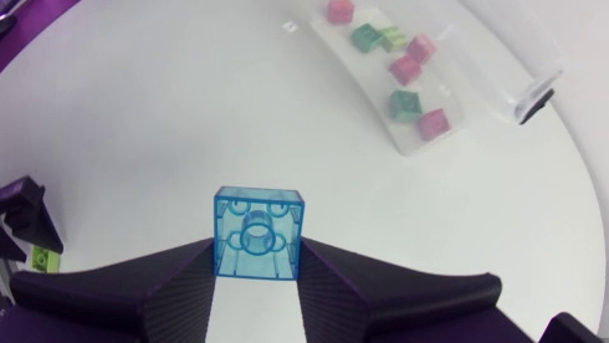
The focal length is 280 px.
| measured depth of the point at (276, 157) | 29.4 cm |
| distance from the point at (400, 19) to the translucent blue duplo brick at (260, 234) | 20.4 cm |
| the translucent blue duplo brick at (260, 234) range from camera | 9.7 cm |
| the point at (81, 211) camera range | 24.4 cm |
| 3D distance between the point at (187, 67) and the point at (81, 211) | 21.9 cm |
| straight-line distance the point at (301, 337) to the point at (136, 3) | 53.2 cm |
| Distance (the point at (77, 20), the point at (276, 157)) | 44.5 cm |
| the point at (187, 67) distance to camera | 31.5 cm |
